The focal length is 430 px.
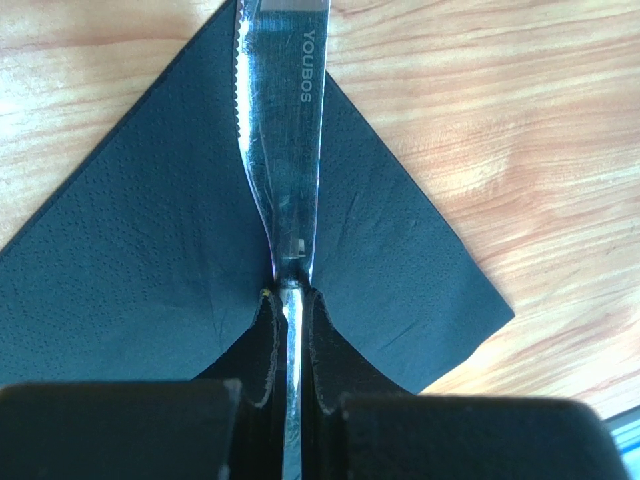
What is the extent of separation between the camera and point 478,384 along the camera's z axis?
0.26m

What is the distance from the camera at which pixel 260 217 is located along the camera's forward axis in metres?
0.13

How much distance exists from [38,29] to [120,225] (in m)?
0.05

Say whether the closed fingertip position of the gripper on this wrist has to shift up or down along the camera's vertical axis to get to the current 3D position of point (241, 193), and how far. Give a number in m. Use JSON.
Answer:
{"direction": "up", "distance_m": 0.034}

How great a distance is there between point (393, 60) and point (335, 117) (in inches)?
0.84

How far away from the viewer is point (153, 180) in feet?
0.37

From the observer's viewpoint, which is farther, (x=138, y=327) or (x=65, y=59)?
(x=138, y=327)

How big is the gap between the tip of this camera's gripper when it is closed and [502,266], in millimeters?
101

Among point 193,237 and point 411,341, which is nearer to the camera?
point 193,237

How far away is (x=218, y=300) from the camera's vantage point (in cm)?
14.5

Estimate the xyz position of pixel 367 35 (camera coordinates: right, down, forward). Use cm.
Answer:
(1.2, -5.3, 11.3)

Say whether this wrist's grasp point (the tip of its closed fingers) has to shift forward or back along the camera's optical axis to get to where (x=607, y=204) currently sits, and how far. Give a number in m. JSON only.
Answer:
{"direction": "forward", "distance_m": 0.049}

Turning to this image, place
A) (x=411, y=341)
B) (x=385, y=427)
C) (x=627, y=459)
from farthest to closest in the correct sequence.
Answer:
(x=627, y=459) > (x=411, y=341) > (x=385, y=427)

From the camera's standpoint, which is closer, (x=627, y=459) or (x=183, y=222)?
(x=183, y=222)

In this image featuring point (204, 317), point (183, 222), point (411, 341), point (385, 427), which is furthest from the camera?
point (411, 341)

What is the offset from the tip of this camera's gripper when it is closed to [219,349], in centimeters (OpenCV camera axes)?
(-2.9, 2.0, 1.0)

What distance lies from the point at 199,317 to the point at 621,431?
1.528 feet

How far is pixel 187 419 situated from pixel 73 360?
13.1cm

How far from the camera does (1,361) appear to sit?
0.418 ft

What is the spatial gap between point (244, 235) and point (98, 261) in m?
0.04

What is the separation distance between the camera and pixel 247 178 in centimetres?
12.3

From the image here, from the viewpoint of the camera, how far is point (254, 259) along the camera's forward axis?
14.1cm

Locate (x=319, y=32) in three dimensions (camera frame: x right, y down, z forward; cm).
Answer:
(0.0, -5.0, 10.5)

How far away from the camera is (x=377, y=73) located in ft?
0.39

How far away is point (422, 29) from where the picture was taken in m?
0.12

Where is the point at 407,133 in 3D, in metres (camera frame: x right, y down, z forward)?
(0.027, -0.033, 0.135)

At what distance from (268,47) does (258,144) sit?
0.081 ft
